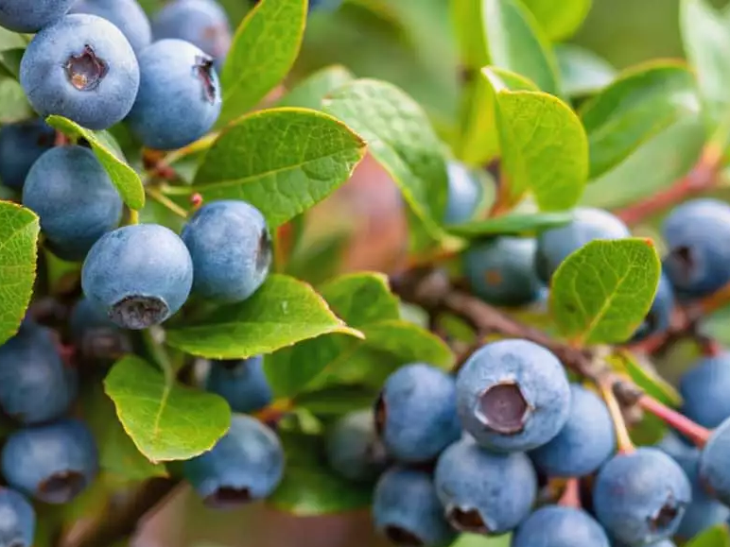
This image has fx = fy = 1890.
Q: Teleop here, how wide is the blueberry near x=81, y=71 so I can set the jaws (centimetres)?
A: 1.3 cm.
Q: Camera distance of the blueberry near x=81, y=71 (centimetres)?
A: 20.9 cm.
